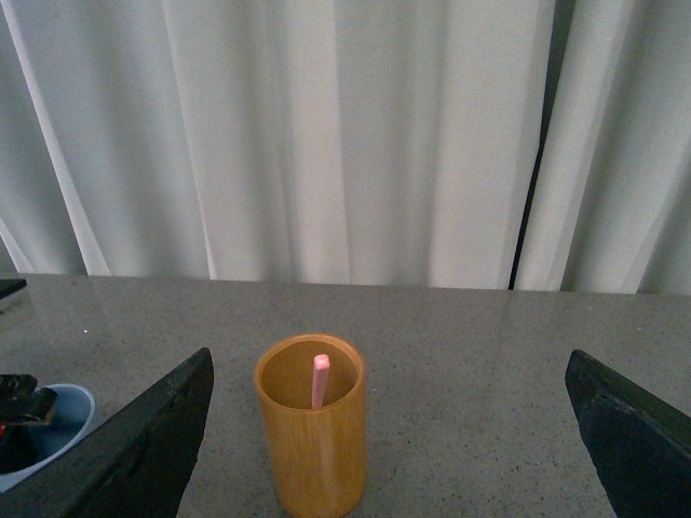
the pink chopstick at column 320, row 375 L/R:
Left.
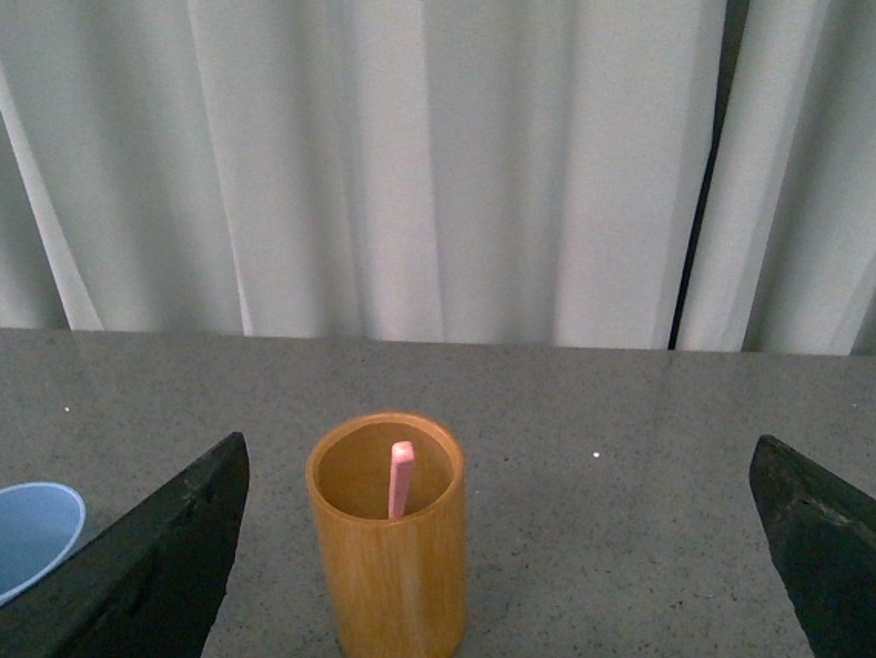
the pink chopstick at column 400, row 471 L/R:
Left.
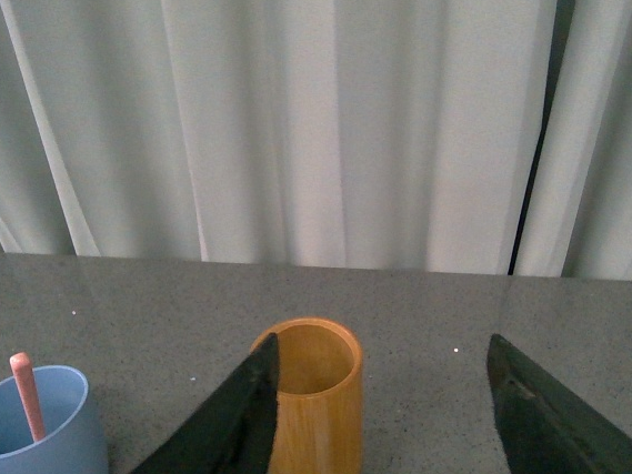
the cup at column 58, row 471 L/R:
Left.
